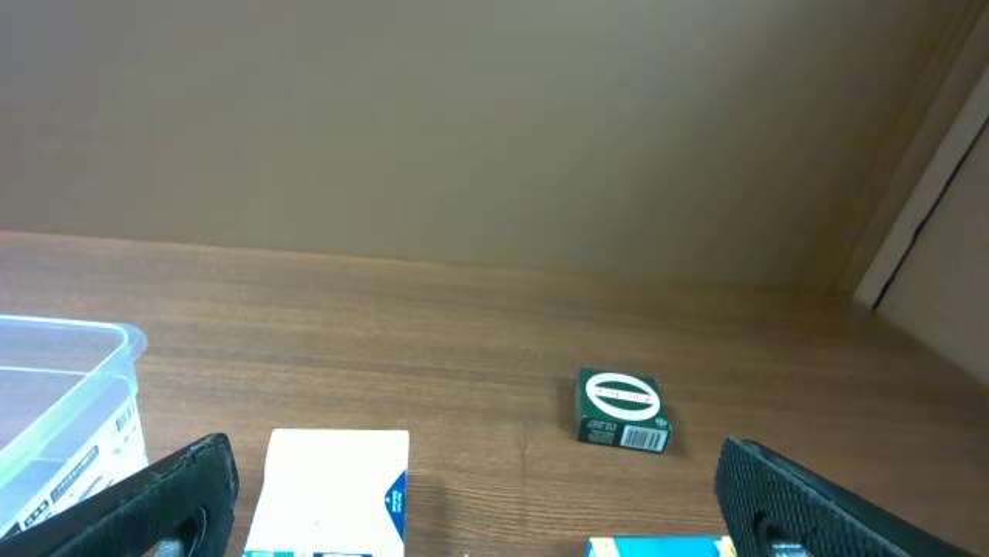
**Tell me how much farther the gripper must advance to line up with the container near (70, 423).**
About 9.8 cm along the axis.

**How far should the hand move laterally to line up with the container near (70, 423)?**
Approximately 18.5 cm to the left.

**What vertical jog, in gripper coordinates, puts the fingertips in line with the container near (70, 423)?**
Shift 7.8 cm down.

